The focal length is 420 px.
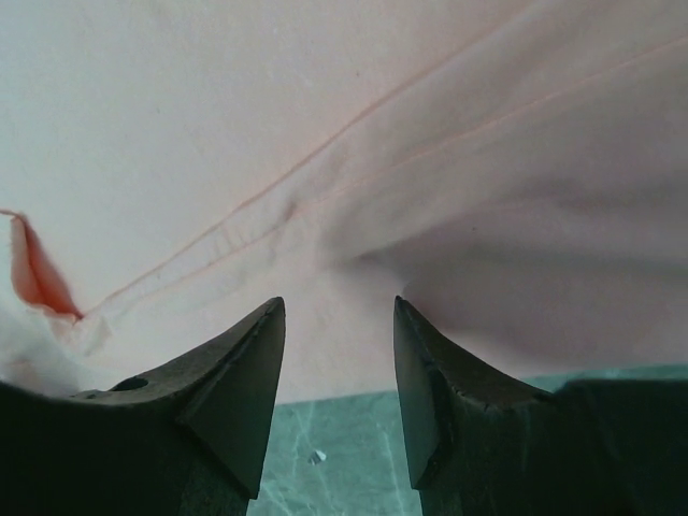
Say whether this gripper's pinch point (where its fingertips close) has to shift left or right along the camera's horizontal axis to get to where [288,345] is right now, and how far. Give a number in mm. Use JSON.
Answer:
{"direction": "left", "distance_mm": 25}

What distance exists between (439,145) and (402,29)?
33 millimetres

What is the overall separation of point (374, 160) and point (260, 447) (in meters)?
0.091

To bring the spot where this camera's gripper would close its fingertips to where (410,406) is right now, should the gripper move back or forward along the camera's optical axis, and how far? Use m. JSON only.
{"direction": "back", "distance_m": 0.045}

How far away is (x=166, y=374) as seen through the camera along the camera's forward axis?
0.082 meters

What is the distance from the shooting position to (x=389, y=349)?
170mm

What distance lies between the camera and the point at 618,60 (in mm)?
94

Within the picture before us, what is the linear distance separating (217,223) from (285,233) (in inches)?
1.50

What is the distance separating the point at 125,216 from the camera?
220mm

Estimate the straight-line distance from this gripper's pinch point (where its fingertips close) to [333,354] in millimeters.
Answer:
46

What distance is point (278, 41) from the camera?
0.435 ft

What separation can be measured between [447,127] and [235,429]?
95 mm

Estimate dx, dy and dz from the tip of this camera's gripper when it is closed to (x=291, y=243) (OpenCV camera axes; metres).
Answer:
(-0.019, -0.024, 0.020)

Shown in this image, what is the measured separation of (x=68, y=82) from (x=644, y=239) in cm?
23.6

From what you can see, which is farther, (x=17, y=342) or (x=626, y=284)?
(x=17, y=342)

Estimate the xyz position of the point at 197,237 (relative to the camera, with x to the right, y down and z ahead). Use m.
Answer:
(-0.073, -0.009, 0.198)

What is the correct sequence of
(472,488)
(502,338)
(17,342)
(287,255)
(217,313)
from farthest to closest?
1. (17,342)
2. (217,313)
3. (287,255)
4. (502,338)
5. (472,488)

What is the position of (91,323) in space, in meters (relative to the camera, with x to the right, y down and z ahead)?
(-0.181, 0.046, 0.291)

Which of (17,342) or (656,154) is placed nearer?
(656,154)

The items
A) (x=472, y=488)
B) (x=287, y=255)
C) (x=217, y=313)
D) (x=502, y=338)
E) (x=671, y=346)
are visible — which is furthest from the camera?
(x=217, y=313)

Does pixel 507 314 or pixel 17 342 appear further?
pixel 17 342

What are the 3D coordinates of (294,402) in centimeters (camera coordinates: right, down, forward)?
(-3.1, 7.8, 22.3)

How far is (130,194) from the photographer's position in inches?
8.20

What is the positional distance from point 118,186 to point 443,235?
0.548 feet

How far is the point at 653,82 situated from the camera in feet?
0.305

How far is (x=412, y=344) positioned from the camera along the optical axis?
0.104m

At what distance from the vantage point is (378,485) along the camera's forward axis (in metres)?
0.221
